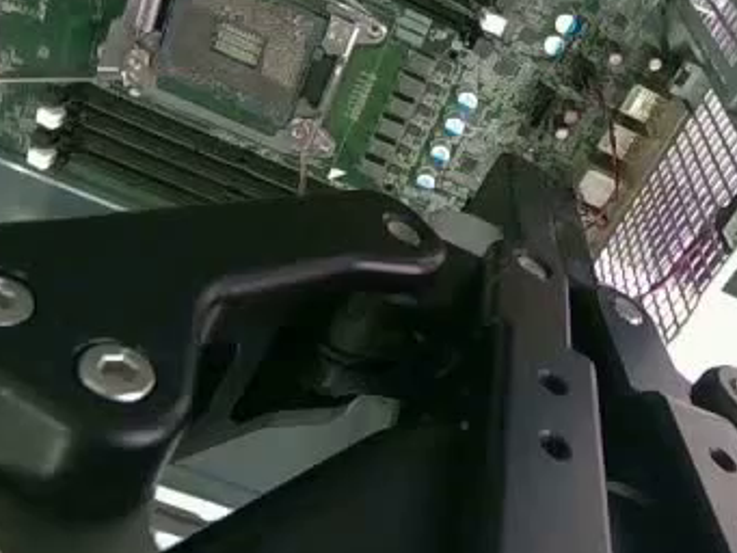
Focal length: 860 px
1. I need the actual distance from point (292, 27) to point (658, 476), not the on-screen one.
Roughly 28.3 centimeters.
2. I need the actual distance from point (580, 450) to point (104, 508), not the on-screen one.
Roughly 4.3 centimeters.
3. I need the actual distance from point (55, 83) to point (70, 333), not the on-screen one.
Roughly 32.0 centimeters.
4. How far back from the lens is point (55, 83)?
Roughly 36.6 centimeters.
5. Please determine whether point (554, 253) is closer to the camera than point (104, 508). (yes/no)
No.
